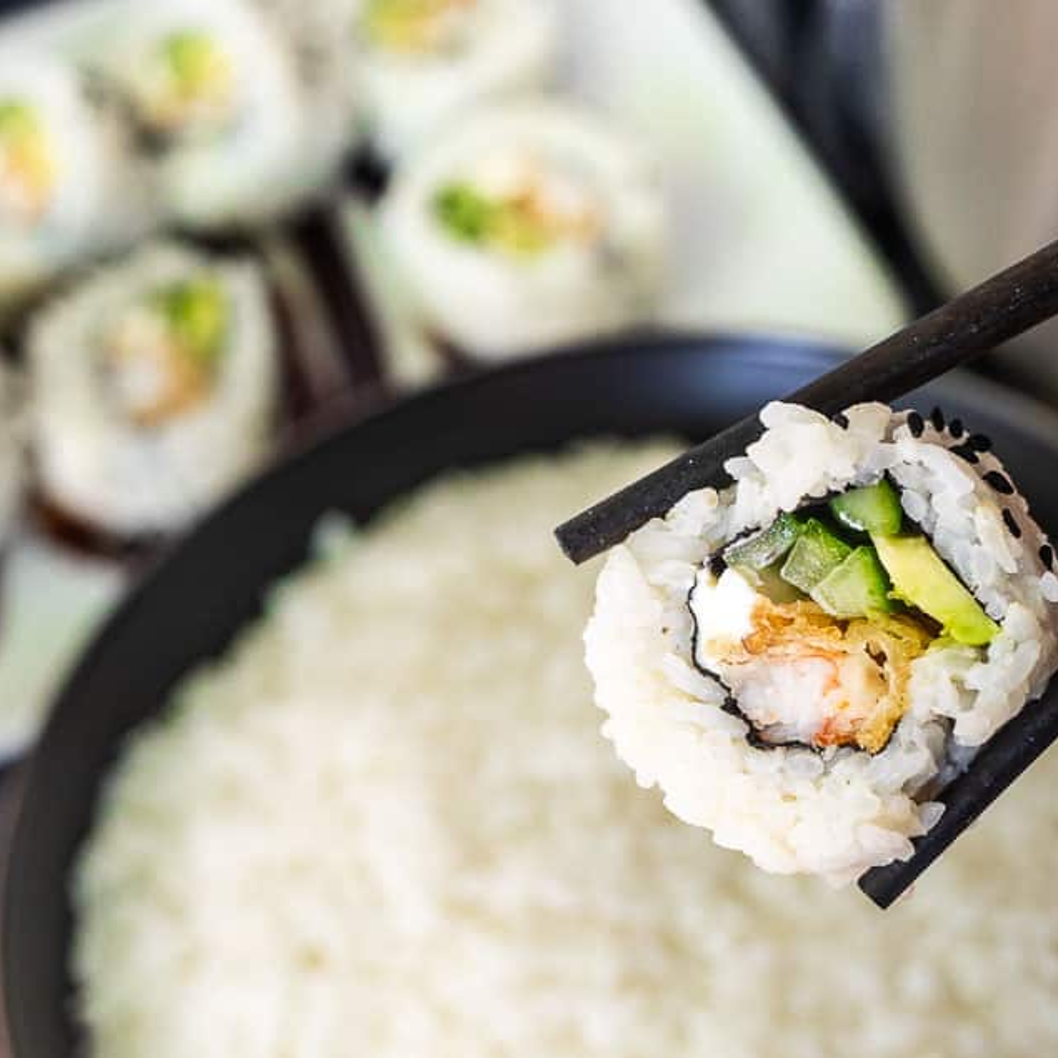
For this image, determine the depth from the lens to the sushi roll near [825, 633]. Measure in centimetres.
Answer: 27.9 cm
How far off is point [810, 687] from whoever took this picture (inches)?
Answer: 11.2 in
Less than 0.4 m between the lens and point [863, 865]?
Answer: Yes
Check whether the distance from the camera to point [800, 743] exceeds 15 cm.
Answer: Yes
